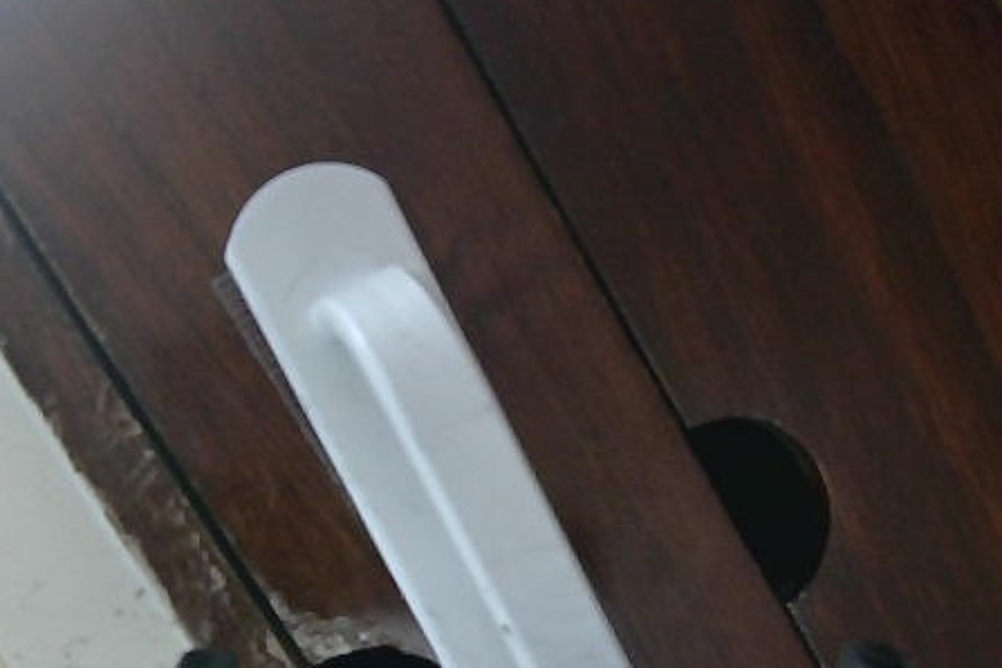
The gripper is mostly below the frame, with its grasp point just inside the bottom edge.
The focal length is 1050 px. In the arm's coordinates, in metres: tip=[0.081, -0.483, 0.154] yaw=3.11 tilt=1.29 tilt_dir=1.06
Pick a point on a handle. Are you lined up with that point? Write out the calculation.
Handle: pixel (442, 512)
Spot straight below the gripper: (535, 649)
Error right in the image: about -0.022 m
Error up in the image: about 0.018 m
Image right, in the arm's axes = (cos(yaw), sin(yaw)) = (cos(3.11), sin(3.11)) = (-1.000, 0.032)
Image up, in the arm's axes = (-sin(yaw), cos(yaw)) = (-0.032, -1.000)
Move = error right * image right + error up * image up = -0.022 * (-1.000, 0.032) + 0.018 * (-0.032, -1.000) = (0.021, -0.019) m
New position = tip + move = (0.081, -0.483) + (0.021, -0.019) = (0.102, -0.502) m
Length of the move = sqrt(0.021^2 + (-0.019)^2) = 0.028 m
Lined up (within 0.02 m)? 0.028 >= 0.02, so no
